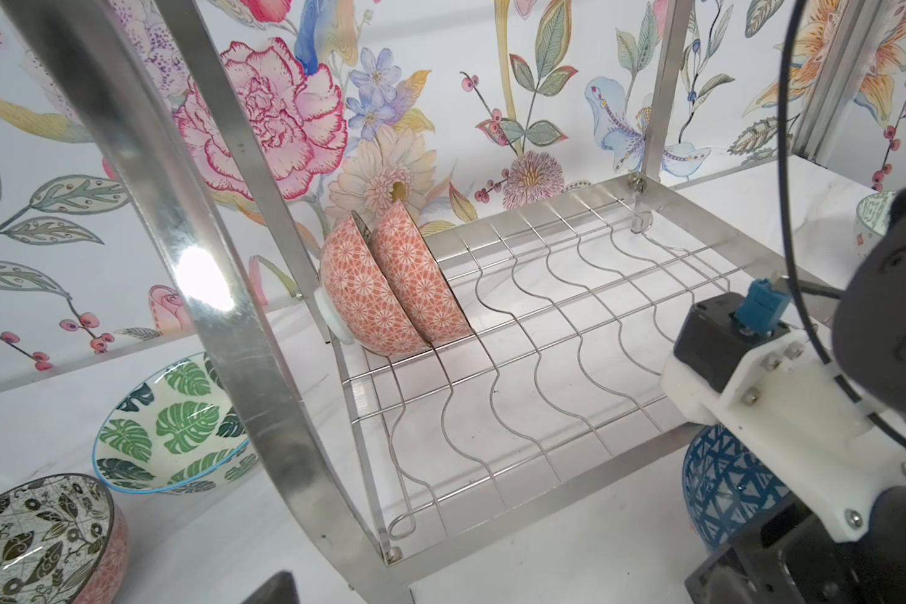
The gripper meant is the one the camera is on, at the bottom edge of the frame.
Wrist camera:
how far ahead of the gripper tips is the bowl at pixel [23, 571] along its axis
12.1 cm
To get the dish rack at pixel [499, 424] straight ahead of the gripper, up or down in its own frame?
down
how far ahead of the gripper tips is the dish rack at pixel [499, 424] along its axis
21.5 cm
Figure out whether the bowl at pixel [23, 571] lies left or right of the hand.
left
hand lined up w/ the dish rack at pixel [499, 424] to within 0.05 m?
nope
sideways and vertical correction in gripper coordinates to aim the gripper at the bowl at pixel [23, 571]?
left by 31.4 cm, down by 15.0 cm
